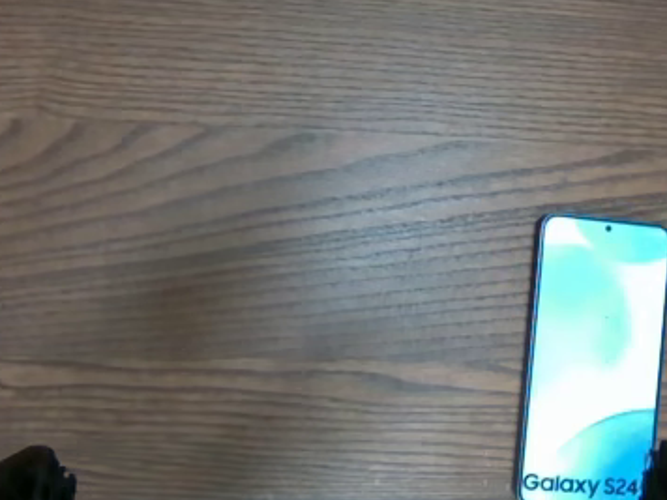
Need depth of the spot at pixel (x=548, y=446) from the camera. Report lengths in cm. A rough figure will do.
About 32 centimeters.
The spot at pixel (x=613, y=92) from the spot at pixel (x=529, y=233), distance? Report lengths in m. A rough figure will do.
They're about 0.09 meters apart.
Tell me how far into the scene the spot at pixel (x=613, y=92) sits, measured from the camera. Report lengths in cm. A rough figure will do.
Estimated at 34 centimeters.
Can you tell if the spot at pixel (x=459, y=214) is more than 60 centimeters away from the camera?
nope
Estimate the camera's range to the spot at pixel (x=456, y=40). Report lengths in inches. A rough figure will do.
Somewhere near 13 inches.
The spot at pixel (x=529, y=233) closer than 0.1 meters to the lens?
nope
